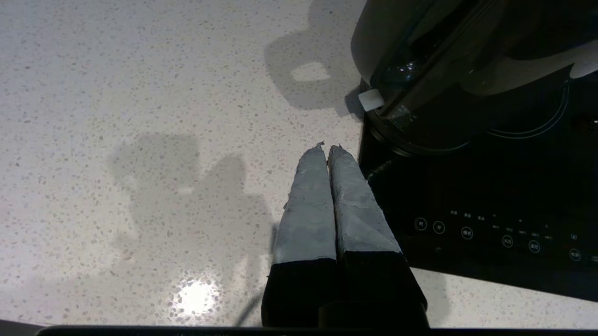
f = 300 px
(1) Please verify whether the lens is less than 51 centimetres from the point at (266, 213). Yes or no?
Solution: yes
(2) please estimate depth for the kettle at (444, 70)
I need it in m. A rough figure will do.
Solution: Looks like 0.21 metres.
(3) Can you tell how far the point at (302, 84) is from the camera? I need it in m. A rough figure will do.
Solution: 0.33 metres or so.
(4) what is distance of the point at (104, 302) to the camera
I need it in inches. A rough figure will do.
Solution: The depth is 10 inches.
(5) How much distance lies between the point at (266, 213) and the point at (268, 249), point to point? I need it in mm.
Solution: approx 33 millimetres
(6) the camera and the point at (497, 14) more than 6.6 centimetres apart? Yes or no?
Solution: yes
